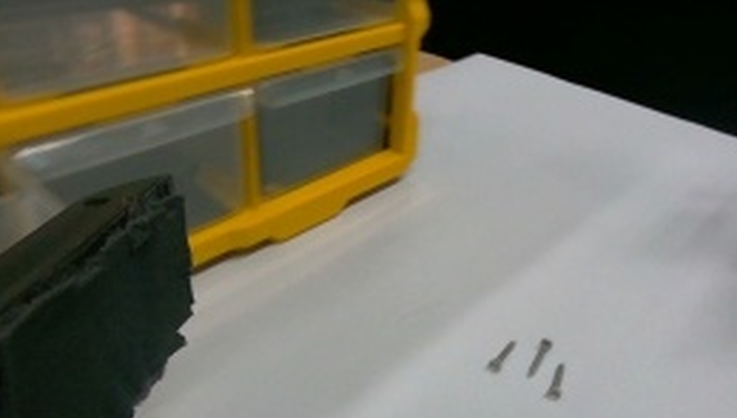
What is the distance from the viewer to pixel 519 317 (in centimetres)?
34.5

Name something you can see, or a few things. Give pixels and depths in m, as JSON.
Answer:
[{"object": "yellow organiser", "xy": [112, 52], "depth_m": 0.287}]

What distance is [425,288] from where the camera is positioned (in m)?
0.363

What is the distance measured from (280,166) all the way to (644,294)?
0.236 meters

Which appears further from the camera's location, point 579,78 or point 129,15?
point 579,78

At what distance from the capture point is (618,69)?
73.7 centimetres

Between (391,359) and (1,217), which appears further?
(391,359)

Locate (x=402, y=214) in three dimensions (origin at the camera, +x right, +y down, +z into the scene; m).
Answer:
(0.025, 0.004, 0.426)

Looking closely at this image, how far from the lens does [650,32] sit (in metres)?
0.702

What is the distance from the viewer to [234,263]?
377 mm

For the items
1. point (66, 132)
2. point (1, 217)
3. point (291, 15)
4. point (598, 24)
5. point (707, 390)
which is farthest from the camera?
point (598, 24)

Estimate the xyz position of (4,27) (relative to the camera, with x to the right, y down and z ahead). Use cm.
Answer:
(-14.2, -7.2, 25.3)

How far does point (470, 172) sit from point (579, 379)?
0.210 meters

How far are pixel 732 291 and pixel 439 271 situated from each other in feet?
0.609

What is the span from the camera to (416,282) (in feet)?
1.205

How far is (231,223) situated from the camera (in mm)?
369

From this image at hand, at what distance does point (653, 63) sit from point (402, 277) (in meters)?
0.514

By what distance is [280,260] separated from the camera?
38.0 cm
